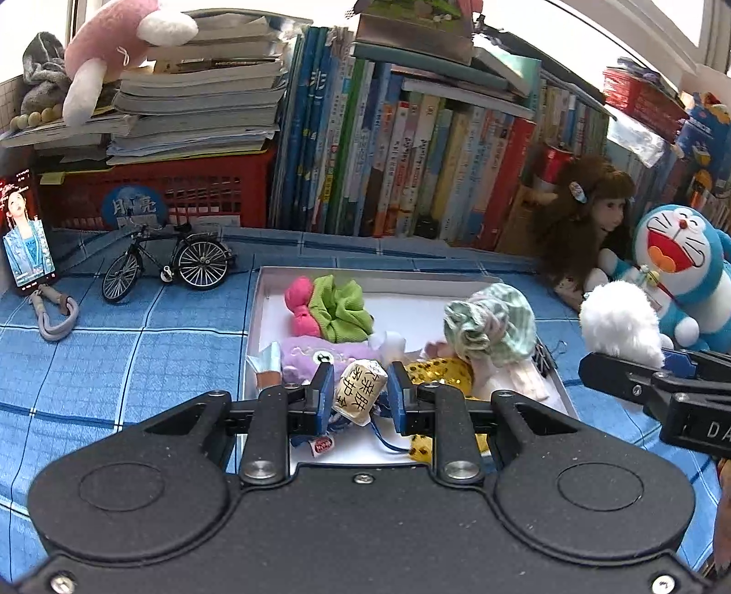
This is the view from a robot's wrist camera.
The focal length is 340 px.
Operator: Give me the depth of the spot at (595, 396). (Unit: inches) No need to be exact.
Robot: The camera is 13 in from the spot at (595, 396).
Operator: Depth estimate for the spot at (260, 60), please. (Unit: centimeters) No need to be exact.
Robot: Looks like 30 cm.
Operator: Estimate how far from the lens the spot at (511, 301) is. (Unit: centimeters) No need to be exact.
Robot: I'd estimate 29 cm.
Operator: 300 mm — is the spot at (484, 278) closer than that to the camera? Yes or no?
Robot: No
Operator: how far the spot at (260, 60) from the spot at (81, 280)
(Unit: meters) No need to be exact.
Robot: Roughly 0.35 m.
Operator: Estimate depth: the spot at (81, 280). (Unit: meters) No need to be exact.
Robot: 0.33 m from the camera.
